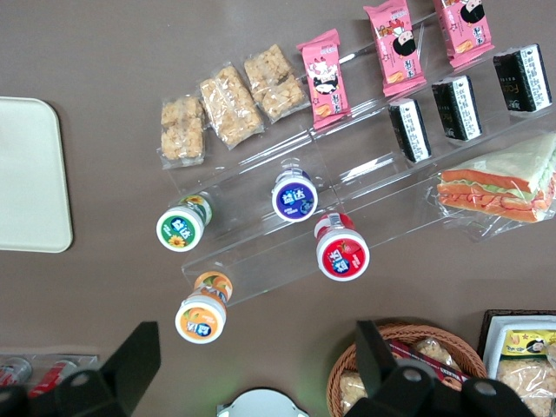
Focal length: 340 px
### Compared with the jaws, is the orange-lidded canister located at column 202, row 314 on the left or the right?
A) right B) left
B

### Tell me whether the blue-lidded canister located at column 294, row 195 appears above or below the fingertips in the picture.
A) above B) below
A

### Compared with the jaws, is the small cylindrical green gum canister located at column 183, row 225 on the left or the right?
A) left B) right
A

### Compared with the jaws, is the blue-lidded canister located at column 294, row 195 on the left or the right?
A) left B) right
B

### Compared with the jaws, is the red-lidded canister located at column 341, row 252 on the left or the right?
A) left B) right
B

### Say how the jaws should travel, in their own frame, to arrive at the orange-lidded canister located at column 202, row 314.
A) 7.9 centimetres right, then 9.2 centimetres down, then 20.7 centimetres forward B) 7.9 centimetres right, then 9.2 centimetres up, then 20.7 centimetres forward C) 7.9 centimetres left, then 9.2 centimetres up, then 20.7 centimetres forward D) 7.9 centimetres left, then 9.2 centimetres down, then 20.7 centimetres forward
D

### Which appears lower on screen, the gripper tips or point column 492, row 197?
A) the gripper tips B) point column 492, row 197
A

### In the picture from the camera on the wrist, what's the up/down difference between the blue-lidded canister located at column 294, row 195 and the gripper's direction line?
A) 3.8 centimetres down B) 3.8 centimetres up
B

